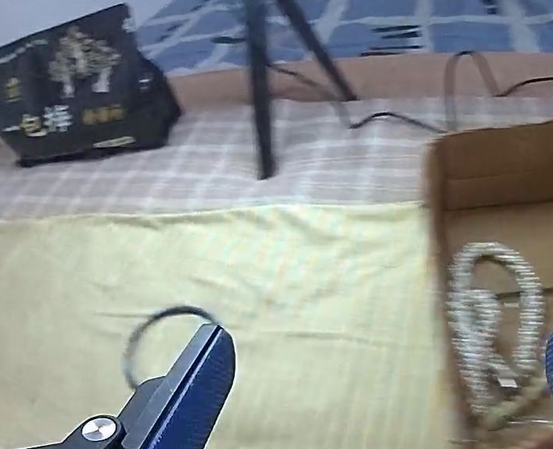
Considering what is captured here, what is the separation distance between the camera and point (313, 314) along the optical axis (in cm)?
29.3

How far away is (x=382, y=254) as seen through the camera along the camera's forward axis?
31.3cm

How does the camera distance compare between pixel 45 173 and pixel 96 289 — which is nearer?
pixel 96 289

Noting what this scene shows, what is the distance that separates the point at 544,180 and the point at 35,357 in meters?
0.389

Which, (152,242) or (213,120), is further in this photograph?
(213,120)

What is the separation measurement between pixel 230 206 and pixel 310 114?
0.140 meters

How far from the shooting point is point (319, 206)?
35.5 centimetres

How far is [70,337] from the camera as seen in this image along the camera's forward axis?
0.330 m

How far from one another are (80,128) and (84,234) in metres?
0.143

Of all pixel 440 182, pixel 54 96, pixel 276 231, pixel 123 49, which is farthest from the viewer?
pixel 54 96

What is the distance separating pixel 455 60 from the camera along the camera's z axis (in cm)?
48.8

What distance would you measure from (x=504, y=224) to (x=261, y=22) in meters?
0.255

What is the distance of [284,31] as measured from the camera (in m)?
0.687

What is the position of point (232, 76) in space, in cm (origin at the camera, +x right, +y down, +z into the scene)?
(-5.9, -18.0, 57.8)

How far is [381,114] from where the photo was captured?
43.0 cm

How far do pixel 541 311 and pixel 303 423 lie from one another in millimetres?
145

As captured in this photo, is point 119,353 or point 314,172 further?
point 314,172

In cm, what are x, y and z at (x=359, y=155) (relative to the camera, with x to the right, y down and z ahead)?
(6.9, -5.8, 40.0)

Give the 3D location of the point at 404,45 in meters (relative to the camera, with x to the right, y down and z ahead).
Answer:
(0.158, -0.232, 0.579)

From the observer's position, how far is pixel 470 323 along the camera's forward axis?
0.724 feet

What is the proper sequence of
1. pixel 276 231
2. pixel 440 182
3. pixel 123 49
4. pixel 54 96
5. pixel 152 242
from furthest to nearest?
pixel 54 96 > pixel 123 49 > pixel 152 242 > pixel 276 231 > pixel 440 182

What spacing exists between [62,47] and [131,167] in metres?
0.153

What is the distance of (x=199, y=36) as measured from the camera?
77.3 centimetres
